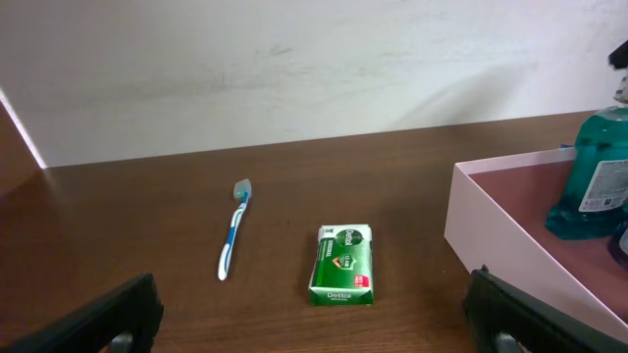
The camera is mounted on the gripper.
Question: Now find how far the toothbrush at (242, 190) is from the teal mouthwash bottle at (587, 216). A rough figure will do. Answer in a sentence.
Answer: My estimate is 0.40 m.

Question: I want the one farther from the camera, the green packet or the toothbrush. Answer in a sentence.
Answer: The toothbrush is the more distant one.

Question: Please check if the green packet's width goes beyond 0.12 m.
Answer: No.

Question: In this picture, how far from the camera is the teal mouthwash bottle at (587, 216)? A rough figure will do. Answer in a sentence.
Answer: It's 0.30 m away.

